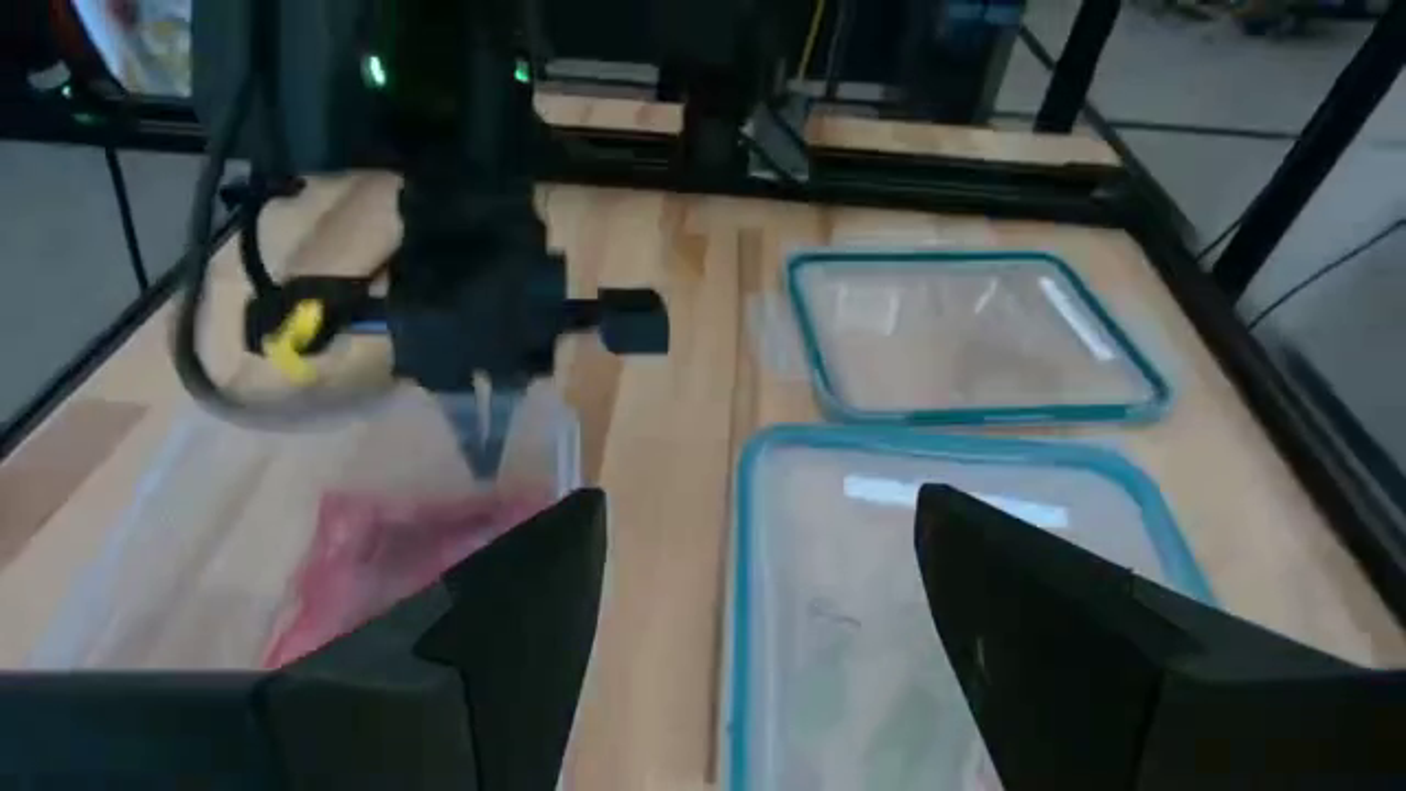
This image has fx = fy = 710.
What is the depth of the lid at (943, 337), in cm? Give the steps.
Actual size ≈ 23.1 cm
Opposite edges: (802, 337), (1128, 337)
Size in the image = 1128 - 802 = 326 px
Depth = focal length × actual size / size in the image = 710 × 23.1 / 326 = 50.3 cm
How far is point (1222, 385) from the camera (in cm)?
46.8
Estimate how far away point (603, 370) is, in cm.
45.1
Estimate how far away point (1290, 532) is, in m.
0.381
